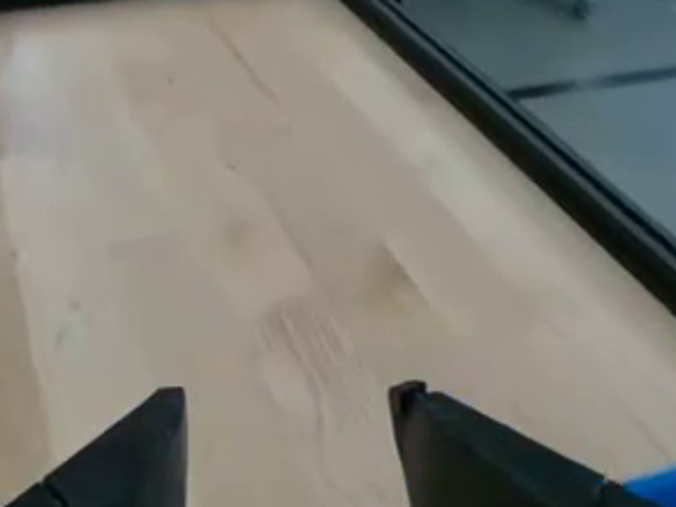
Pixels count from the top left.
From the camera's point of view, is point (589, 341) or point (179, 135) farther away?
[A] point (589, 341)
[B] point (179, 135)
[B]
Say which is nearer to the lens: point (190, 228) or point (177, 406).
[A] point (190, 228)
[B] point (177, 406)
[B]
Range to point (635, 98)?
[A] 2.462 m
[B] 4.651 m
[A]
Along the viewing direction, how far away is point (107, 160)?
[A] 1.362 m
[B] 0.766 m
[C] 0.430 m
[C]
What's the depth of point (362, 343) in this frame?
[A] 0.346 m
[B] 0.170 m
[A]
